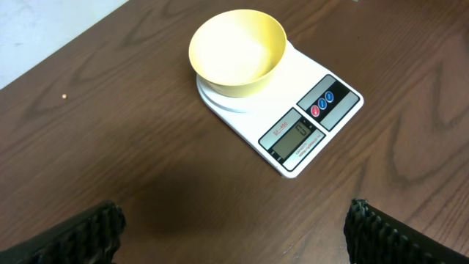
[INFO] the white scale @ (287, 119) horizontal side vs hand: right
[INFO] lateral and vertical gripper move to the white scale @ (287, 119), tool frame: 0.065 m to the right, 0.047 m down
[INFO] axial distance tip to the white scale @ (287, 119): 0.208 m
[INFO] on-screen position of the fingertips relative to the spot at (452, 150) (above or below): below
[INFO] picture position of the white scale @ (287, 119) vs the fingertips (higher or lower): higher
